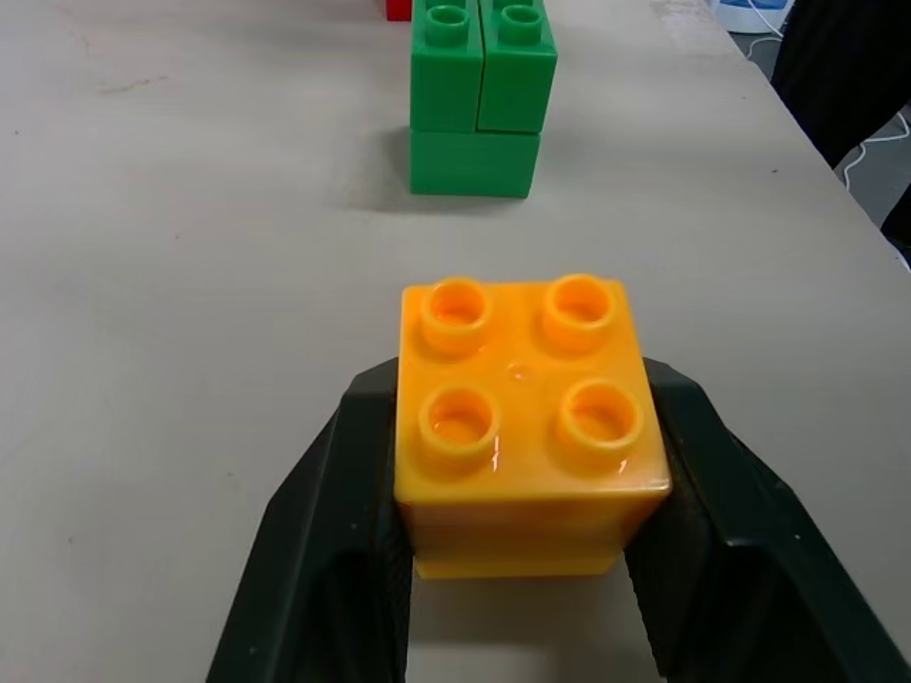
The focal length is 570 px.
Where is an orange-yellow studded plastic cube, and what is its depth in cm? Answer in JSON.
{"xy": [533, 473], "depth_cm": 6.6}
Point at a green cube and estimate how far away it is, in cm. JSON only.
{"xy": [520, 63], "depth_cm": 11.9}
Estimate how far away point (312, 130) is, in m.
0.154
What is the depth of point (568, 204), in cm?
14.4
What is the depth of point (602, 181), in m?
0.150
